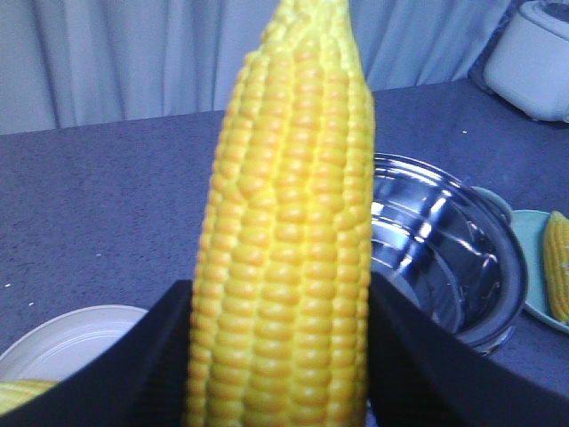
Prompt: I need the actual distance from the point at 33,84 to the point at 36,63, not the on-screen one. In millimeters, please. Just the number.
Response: 30

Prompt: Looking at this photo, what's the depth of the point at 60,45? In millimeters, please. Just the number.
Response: 577

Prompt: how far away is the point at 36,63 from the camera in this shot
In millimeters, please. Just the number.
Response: 575

